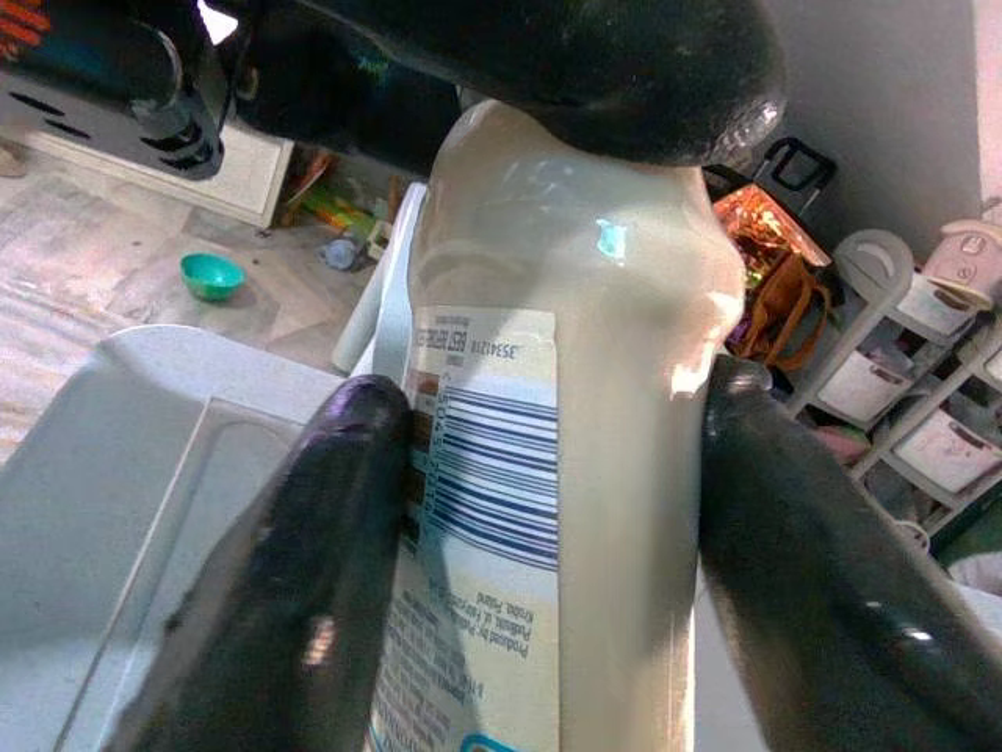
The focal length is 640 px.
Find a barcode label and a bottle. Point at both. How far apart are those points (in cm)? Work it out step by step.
Barcode label: pixel (492, 489), depth ≈ 7.6 cm
Bottle: pixel (580, 278), depth ≈ 6.7 cm
Difference in the image plane ≈ 2.6 cm
Depth difference = 7.6 − 6.7 = 0.9 cm
Total distance = √(difference in the image plane² + depth difference²) = √(2.6² + 0.9²) = 2.8 cm
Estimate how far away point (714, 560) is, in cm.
8.1
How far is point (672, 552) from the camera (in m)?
0.076
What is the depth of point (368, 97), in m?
0.120
